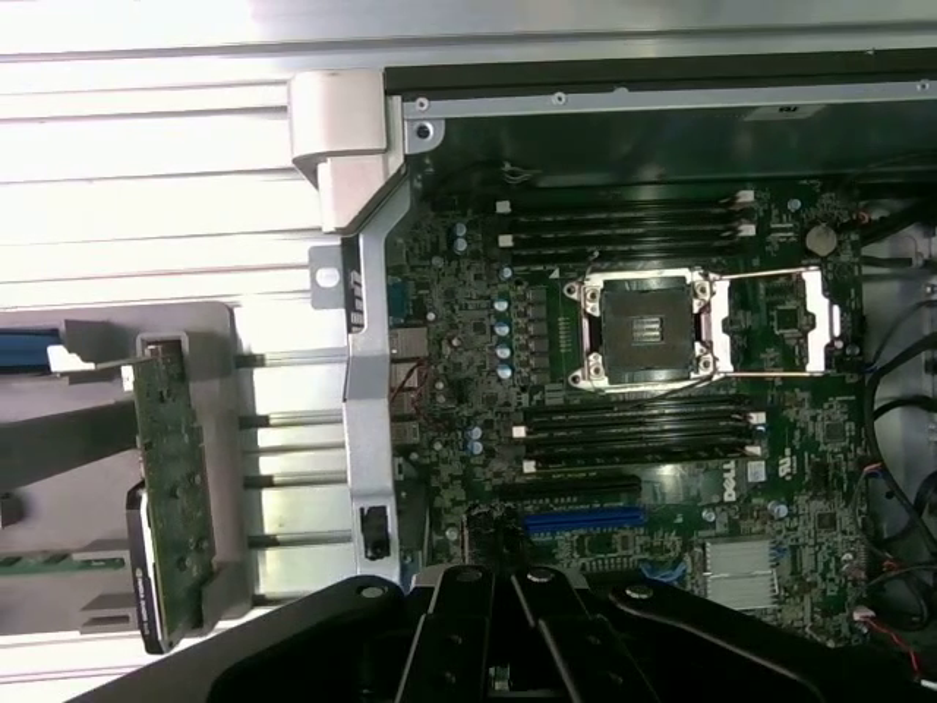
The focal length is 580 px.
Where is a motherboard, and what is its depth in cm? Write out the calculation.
Location: (625, 365)
Edges: (623, 188), (627, 570)
Size in pixels = √((627 − 623)² + (570 − 188)²) = 382 px
Real size ≈ 24.1 cm
Distance from the camera = focal length × real size ÷ size in pixels = 580 × 24.1 ÷ 382 = 36.6 cm
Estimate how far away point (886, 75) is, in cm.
21.2
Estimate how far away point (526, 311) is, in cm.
35.7
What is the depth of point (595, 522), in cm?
36.3
